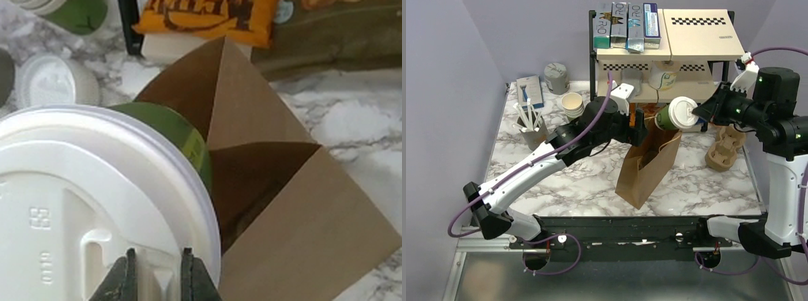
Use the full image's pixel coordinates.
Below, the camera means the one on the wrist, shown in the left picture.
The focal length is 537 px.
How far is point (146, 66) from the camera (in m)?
0.66
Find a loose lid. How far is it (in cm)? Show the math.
Location: (55, 81)
Edges: (15, 81), (95, 78)
Span in pixels = sqrt((95 - 15)^2 + (81 - 78)^2) = 80 px
Actual span: about 10.0 cm
Distance from the camera = focal length * actual span / span in pixels = 537 * 10.0 / 80 = 67.1 cm
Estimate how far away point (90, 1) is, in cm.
64.3
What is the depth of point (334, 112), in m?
0.55
